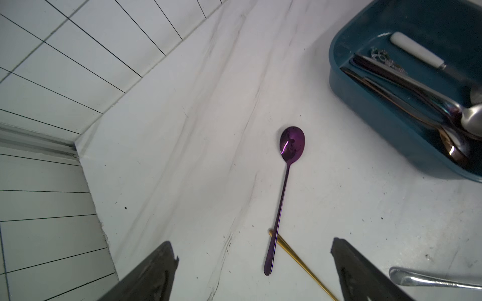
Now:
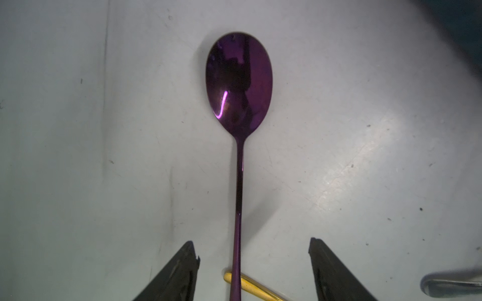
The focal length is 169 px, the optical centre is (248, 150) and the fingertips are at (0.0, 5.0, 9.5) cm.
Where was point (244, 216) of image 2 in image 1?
[284, 200]
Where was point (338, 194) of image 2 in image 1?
[333, 199]
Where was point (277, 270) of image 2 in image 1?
[297, 237]
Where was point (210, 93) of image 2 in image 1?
[280, 144]
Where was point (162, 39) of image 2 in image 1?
[266, 125]
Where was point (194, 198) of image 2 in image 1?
[263, 186]
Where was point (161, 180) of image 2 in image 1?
[251, 175]
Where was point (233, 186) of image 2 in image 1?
[282, 183]
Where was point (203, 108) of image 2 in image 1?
[276, 150]
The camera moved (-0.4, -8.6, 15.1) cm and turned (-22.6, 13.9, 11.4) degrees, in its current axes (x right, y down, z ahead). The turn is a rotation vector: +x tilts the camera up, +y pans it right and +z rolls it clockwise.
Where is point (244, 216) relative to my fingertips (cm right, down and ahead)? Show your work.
Same point in image 1: (284, 200)
Lens distortion: small
Without the rotation = (284, 200) rotated by (22.6, -13.9, -11.4) degrees = (244, 128)
Parallax in y = 128 - 216 = -88 px
Pixels from centre = 128 - 150 = -22 px
Depth = (focal length * move down - pixels from centre * move ahead) / parallax = (169 * (-8.6) - (-22) * 15.1) / (-88) = (-1453.4 - (-332.2)) / (-88) = -1121.2 / (-88) = 12.7 cm
Right of the camera: about -0.3 cm
Down from the camera: about 4.7 cm
Offset = (right, down, depth) - fingertips = (-0.3, 4.7, 12.7) - (0.0, 5.0, 9.5) = (-0.3, -0.3, 3.2) cm
Would the fingertips close on that exact spot? no
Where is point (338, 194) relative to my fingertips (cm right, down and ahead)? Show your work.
Same point in image 1: (333, 199)
Lens distortion: small
Without the rotation = (333, 199) rotated by (22.6, -13.9, -11.4) degrees = (286, 118)
Parallax in y = 118 - 194 = -76 px
Pixels from centre = 118 - 150 = -32 px
Depth = (focal length * move down - pixels from centre * move ahead) / parallax = (169 * (-8.6) - (-32) * 15.1) / (-76) = (-1453.4 - (-483.2)) / (-76) = -970.2 / (-76) = 12.8 cm
Right of the camera: about 6.9 cm
Down from the camera: about 3.1 cm
Offset = (right, down, depth) - fingertips = (6.9, 3.1, 12.8) - (0.0, 5.0, 9.5) = (6.9, -1.9, 3.3) cm
Would the fingertips close on that exact spot? no
